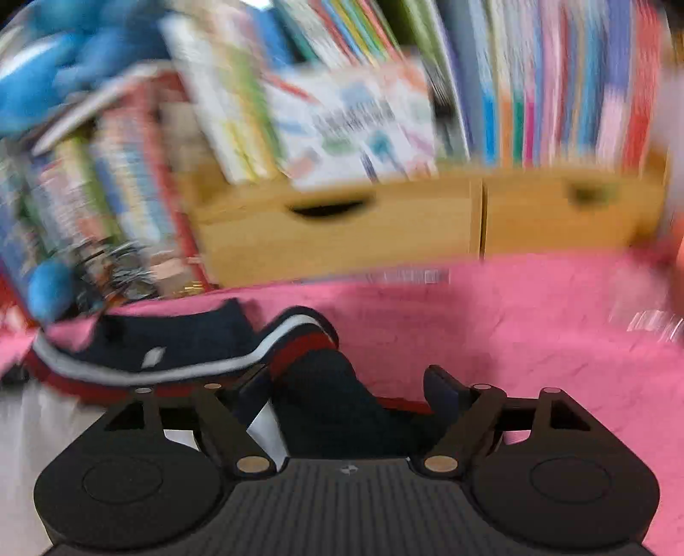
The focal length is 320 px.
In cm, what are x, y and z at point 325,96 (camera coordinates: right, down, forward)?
(-1.6, -13.6, 18.6)

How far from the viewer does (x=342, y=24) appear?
0.197m

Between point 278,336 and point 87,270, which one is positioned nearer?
point 278,336

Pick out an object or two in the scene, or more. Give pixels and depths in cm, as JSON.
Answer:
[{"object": "bookshelf", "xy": [342, 239], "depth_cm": 24.7}]

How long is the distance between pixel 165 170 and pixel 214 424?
238mm

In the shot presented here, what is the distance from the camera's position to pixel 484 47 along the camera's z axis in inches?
6.68

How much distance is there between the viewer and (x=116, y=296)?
0.316m

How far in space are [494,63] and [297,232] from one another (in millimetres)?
208

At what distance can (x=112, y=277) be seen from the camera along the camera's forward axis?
308mm

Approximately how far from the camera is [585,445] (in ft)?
0.170

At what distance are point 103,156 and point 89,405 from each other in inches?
9.74

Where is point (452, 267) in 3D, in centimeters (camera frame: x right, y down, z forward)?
(8.5, -2.5, 25.2)

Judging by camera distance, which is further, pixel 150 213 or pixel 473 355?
pixel 150 213

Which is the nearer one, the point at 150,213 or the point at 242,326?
the point at 242,326

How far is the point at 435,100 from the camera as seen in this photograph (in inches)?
8.26

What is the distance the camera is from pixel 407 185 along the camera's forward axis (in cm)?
22.0

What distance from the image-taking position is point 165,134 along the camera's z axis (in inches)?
8.35

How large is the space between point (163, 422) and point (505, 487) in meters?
0.082
